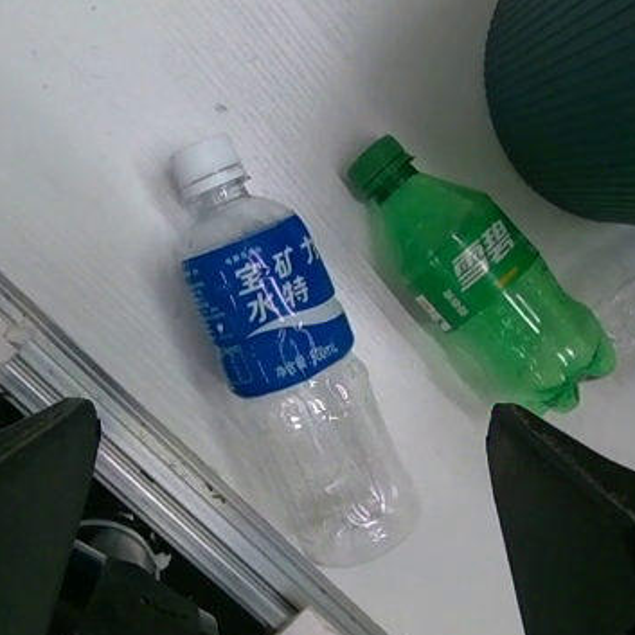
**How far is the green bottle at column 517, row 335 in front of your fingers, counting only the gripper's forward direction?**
5 inches

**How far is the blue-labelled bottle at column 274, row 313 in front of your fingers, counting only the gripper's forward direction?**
5 inches

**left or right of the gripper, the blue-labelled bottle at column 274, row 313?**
left

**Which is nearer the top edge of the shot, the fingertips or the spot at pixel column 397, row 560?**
the fingertips

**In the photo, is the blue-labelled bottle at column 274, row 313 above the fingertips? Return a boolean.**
true

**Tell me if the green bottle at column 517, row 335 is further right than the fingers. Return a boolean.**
true

